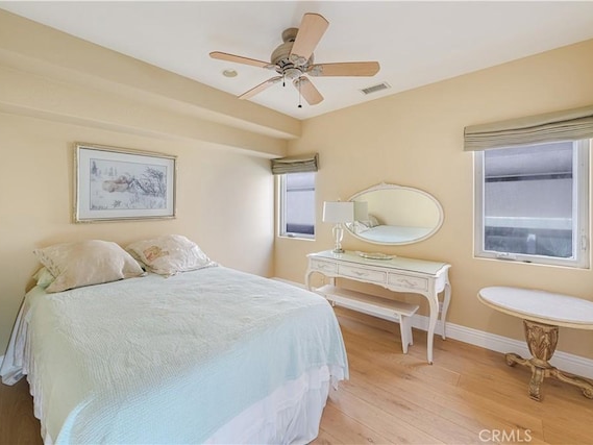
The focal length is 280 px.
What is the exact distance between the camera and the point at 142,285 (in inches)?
87.0

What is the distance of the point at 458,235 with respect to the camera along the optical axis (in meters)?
2.85

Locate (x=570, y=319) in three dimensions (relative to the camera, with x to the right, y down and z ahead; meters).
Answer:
(1.73, 0.62, 1.87)

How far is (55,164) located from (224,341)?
2307mm

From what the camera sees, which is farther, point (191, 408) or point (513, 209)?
point (513, 209)

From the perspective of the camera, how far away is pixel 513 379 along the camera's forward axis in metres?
2.25

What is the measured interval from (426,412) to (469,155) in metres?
2.21

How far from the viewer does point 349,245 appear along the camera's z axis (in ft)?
12.0

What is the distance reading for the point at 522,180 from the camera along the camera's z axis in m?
2.56

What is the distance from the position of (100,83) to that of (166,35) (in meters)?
0.71

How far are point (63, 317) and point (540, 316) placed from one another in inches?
117

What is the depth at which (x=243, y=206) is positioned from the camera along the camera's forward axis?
404cm

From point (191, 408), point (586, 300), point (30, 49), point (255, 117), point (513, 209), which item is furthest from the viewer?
point (255, 117)

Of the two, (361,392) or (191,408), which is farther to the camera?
(361,392)

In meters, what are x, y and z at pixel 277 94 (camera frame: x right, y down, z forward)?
(-0.21, -1.41, 3.09)

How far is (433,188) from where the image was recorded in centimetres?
297

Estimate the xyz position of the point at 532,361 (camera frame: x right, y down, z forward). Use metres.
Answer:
(1.74, 1.03, 2.17)

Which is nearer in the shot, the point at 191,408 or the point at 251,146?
the point at 191,408

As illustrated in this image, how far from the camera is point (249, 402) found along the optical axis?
4.34 feet

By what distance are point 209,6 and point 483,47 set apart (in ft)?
6.77

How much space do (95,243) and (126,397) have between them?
1849 millimetres

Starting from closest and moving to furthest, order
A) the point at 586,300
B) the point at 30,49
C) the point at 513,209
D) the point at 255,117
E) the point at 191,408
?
the point at 191,408
the point at 30,49
the point at 586,300
the point at 513,209
the point at 255,117

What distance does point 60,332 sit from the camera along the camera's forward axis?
54.9 inches
